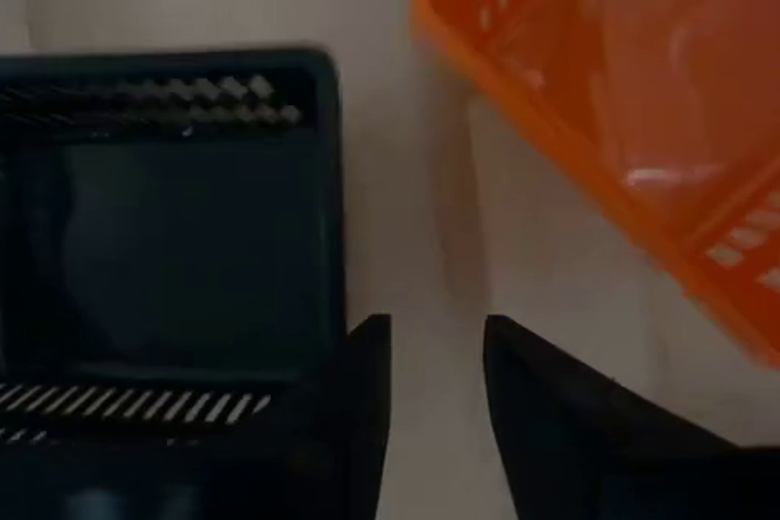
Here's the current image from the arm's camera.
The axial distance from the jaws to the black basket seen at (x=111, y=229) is 8.1 cm.
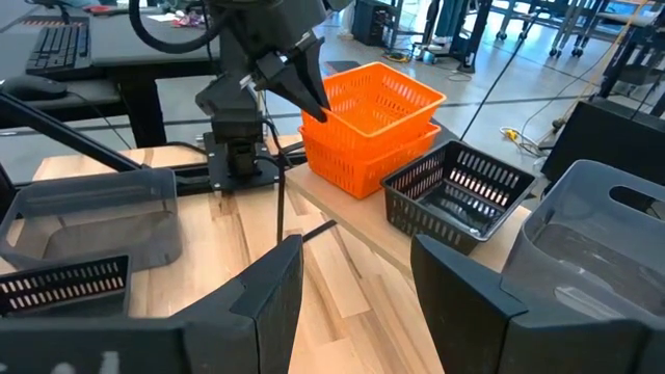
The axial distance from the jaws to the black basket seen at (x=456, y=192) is 30.3 cm.
